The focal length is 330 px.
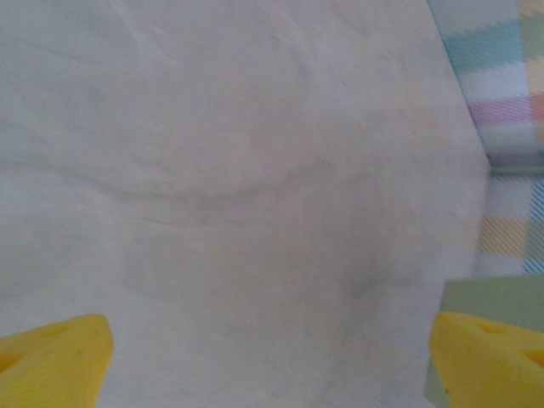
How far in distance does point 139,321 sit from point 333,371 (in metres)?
0.208

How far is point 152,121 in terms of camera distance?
16.0cm

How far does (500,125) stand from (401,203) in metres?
0.413

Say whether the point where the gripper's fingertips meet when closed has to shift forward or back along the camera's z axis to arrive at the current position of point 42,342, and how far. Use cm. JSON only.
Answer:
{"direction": "back", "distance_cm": 1.9}

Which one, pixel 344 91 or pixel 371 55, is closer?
pixel 344 91

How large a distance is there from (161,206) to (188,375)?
9.6 centimetres

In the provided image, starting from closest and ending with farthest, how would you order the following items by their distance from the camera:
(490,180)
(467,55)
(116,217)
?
(116,217) → (467,55) → (490,180)

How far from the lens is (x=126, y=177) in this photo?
0.500 ft

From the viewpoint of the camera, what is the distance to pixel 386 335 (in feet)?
1.252

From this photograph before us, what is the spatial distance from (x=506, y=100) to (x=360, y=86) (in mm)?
428

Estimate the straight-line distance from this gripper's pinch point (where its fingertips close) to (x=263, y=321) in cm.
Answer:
14.1

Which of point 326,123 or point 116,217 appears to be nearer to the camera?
point 116,217

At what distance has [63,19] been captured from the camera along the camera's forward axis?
0.130 metres

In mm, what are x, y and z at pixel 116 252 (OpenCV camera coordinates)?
(-69, 21, 152)

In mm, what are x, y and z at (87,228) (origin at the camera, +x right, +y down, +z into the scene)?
(-77, 10, 142)

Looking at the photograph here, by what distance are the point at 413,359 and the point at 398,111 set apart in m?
0.332

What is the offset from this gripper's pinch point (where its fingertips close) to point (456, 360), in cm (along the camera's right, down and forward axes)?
(4.6, 0.3, -1.1)

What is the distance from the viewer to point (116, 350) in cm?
15.4

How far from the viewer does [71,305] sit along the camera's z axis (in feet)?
0.457

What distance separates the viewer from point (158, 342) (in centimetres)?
17.0

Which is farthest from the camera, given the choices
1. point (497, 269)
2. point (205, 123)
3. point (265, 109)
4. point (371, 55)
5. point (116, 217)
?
point (497, 269)

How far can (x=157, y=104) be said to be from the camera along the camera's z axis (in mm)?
161

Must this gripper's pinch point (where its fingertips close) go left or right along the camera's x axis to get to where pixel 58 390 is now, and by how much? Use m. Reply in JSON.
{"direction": "left", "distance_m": 0.046}

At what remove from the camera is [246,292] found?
213 millimetres

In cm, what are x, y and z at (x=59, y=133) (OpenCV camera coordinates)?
(-8.3, -2.8, 13.2)

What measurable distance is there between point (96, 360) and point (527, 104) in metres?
0.717

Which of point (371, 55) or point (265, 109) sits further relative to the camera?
point (371, 55)
